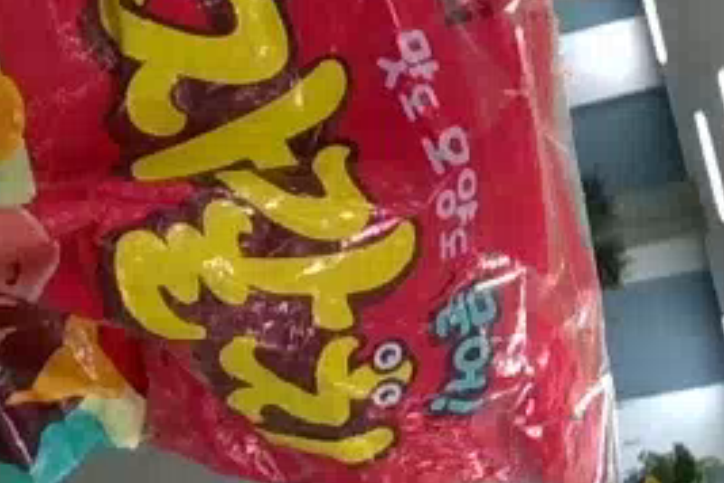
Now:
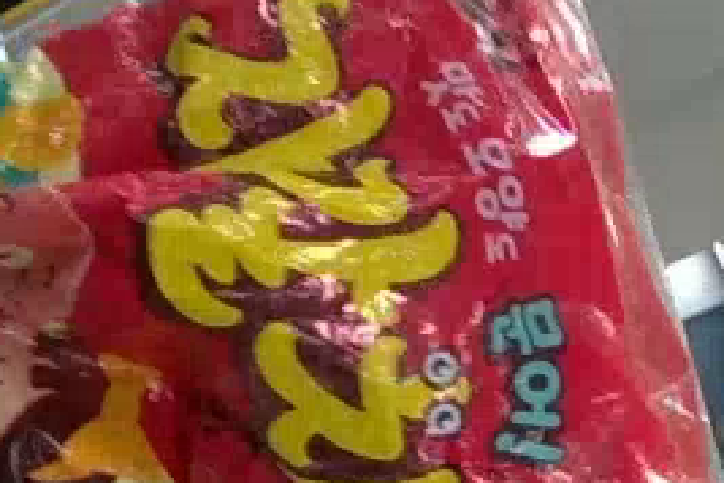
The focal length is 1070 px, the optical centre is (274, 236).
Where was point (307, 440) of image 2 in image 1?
moved
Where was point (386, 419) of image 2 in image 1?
moved
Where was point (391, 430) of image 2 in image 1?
moved
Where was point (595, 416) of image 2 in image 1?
moved
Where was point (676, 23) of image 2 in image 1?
out of view
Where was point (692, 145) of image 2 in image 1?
out of view
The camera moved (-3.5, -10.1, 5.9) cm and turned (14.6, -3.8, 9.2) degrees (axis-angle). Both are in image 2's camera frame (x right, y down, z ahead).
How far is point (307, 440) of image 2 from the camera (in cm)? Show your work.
In image 1: it moved, so can't triangulate
Depth ≈ 19.6 cm
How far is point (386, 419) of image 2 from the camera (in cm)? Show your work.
In image 1: it moved, so can't triangulate
Depth ≈ 19.1 cm
